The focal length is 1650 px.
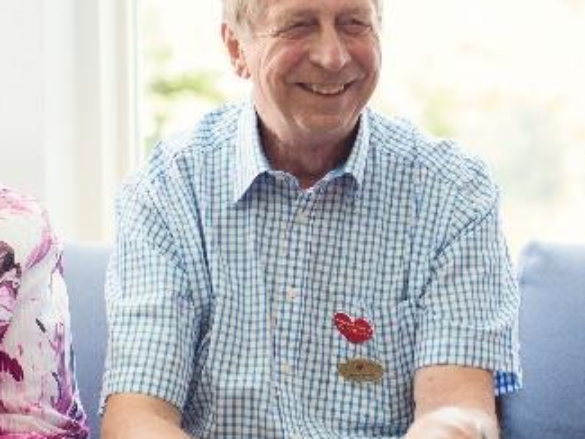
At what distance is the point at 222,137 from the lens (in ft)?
8.07

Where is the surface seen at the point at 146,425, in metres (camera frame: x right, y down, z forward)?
(-0.19, 0.27, 2.17)

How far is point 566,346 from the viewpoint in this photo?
267cm

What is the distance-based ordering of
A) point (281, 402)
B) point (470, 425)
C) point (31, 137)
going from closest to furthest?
point (470, 425)
point (281, 402)
point (31, 137)

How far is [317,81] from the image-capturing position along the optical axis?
2296 mm

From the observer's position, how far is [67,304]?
262cm

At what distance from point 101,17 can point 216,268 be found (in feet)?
3.78

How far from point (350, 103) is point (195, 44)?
1183mm

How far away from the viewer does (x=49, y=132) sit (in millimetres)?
3210

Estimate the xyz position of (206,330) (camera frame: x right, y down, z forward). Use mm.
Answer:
(-123, 157, 2356)

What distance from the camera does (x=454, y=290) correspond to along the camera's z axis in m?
2.28

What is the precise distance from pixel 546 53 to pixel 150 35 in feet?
2.72

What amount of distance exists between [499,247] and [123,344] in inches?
21.6

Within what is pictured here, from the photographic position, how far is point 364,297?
2.33m

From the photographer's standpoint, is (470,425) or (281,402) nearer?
(470,425)

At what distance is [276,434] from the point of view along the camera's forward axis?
2289 mm

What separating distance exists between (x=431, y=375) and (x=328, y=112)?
1.28 ft

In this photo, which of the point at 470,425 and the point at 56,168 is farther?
the point at 56,168

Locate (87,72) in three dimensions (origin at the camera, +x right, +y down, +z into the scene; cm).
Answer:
(-42, -30, 336)

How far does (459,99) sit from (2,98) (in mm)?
904

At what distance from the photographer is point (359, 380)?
2306mm

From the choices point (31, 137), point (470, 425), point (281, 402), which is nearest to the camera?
point (470, 425)
